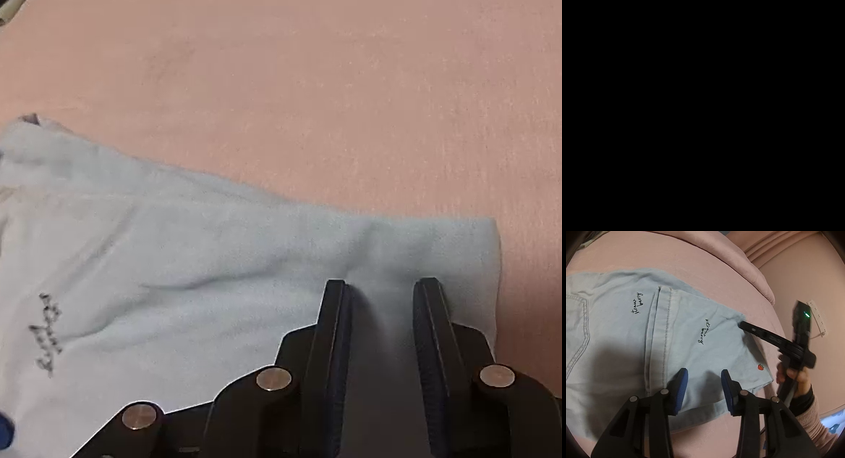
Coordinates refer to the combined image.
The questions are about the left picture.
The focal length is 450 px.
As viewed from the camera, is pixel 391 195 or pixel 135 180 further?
pixel 135 180

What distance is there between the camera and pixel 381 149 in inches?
5.76

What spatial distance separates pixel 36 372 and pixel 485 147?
0.629 feet

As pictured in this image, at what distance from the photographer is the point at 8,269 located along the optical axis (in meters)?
0.177

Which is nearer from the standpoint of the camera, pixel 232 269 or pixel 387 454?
pixel 387 454

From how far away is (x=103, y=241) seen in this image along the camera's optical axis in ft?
0.524

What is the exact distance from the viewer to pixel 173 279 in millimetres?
144

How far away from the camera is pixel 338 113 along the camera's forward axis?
16.0cm

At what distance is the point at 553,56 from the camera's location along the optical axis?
136 mm

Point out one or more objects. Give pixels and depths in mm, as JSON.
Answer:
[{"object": "pink bedsheet", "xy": [526, 44], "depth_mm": 143}]

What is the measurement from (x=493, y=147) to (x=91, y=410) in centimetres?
16.7

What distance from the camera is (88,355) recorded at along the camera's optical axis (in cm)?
15.0

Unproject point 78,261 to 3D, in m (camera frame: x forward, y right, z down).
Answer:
(0.161, -0.080, 0.014)

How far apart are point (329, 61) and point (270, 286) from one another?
0.321ft

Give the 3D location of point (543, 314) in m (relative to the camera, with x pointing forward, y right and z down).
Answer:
(0.104, 0.069, 0.025)

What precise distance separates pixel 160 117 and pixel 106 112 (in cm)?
4.2

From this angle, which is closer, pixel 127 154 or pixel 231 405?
pixel 231 405

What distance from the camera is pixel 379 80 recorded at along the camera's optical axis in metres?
0.160
